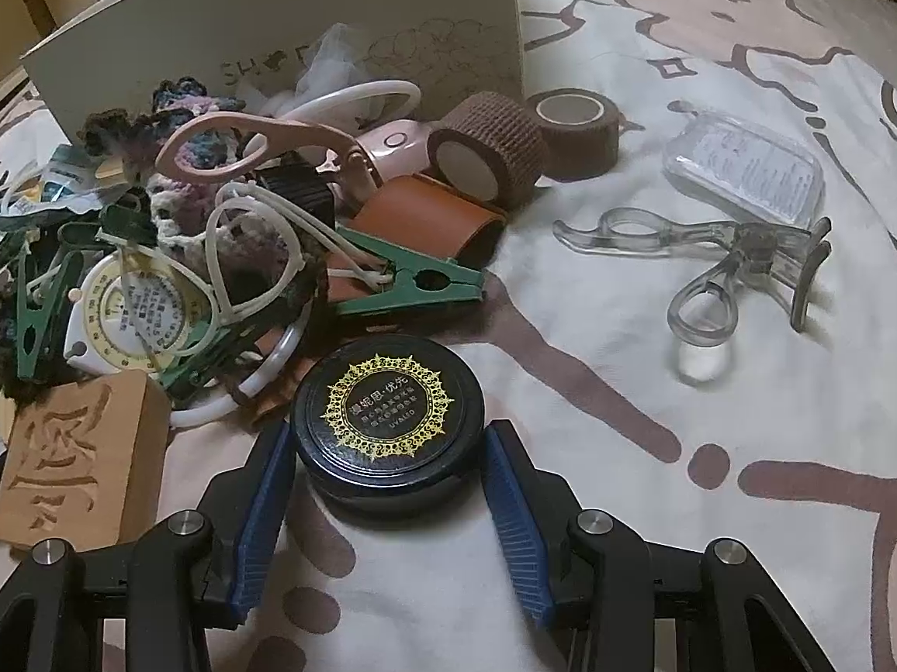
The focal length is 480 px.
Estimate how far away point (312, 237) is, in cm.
13.9
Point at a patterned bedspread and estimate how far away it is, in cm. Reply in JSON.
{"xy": [621, 400], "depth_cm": 11.9}
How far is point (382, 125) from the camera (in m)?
0.202
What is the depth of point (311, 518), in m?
0.114
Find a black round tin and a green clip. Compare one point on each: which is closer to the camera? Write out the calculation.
Black round tin: pixel (388, 418), depth ~ 11.0 cm
Green clip: pixel (423, 281), depth ~ 14.6 cm
Compare the depths: 11.0 < 14.6
Closer to the camera: black round tin
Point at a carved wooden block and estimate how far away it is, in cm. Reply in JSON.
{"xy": [82, 473], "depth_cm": 11.7}
